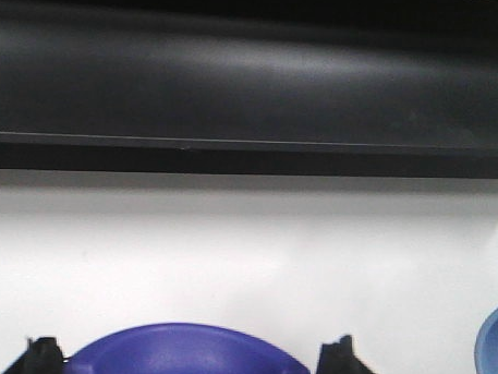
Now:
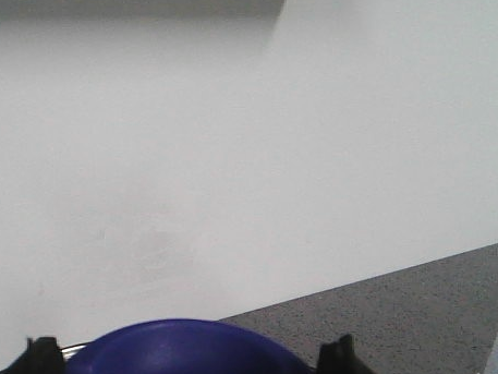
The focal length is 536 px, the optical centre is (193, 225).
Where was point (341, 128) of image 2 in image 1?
out of view
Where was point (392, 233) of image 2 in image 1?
out of view
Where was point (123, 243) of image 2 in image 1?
out of view
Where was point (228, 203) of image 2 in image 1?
[439, 367]
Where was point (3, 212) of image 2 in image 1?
hidden
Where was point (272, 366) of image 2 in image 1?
moved
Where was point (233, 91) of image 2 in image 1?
[455, 275]
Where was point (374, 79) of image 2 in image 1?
out of view
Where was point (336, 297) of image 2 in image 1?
out of view
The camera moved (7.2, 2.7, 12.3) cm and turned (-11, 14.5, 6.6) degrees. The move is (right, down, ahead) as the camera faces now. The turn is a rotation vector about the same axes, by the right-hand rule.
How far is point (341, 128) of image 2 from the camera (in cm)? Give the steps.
In image 1: out of view, so can't triangulate
Depth ≈ 45.2 cm
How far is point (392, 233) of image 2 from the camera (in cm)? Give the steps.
In image 1: out of view, so can't triangulate
Depth ≈ 53.4 cm
